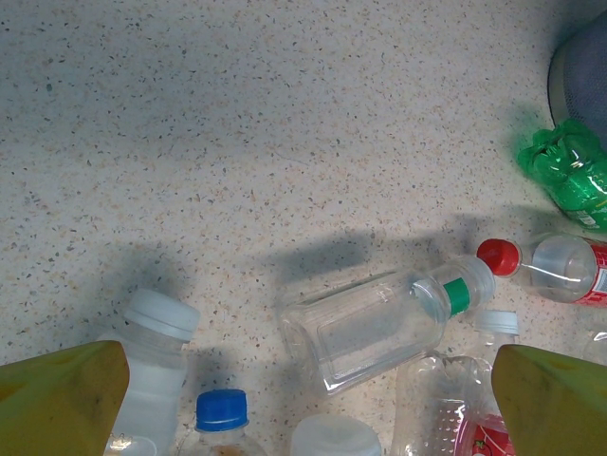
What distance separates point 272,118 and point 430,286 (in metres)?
0.17

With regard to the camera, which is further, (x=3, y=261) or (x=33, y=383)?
(x=3, y=261)

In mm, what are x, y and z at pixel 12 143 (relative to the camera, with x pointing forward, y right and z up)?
(232, -185, 53)

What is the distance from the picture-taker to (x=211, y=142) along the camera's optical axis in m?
0.27

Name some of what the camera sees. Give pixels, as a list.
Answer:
- green neck band [457,296]

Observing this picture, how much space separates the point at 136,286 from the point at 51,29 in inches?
7.28

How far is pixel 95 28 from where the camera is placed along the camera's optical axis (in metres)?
0.26

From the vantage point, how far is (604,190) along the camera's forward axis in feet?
1.08

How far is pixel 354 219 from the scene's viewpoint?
30.2 centimetres

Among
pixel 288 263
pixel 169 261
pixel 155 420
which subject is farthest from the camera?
pixel 288 263

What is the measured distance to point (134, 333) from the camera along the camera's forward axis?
19.7 centimetres

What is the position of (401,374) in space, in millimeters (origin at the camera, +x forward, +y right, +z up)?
(270, 72, -108)

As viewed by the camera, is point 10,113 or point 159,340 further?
point 10,113

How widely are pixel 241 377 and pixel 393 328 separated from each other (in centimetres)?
10.9

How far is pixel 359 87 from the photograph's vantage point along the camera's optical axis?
325 mm

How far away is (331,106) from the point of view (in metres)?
0.31

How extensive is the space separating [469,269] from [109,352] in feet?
0.84

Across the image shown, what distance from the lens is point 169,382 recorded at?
19.4 cm
